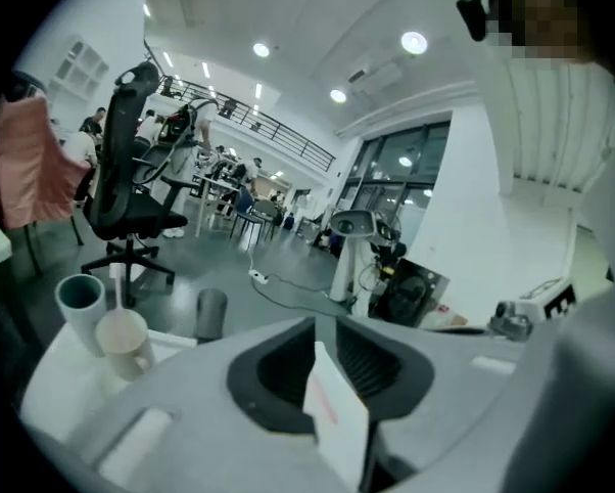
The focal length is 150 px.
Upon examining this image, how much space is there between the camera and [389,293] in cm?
179.3

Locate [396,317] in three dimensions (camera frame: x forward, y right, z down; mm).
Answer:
(1610, 1068, 881)

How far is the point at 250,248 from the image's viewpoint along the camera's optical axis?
231.6cm

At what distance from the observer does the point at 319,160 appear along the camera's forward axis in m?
5.588

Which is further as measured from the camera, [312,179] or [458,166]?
[312,179]

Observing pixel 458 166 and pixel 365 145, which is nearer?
pixel 458 166

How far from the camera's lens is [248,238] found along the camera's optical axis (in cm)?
268.2

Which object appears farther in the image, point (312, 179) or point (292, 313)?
point (312, 179)

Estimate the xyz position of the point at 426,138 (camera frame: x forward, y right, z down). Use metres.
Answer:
(2.701, 2.940, -2.721)

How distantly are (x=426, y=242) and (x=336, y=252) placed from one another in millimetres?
2526

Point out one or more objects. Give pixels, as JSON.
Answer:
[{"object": "beige cup", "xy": [123, 340]}, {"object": "white cup", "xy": [82, 295]}]

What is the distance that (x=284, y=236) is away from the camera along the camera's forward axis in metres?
4.212

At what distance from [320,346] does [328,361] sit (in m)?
0.051

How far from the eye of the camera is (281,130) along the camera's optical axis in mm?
4819

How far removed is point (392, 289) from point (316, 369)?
180.8 centimetres

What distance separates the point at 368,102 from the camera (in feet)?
11.734

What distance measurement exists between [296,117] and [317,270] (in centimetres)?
576.3

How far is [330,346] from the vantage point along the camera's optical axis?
1060mm
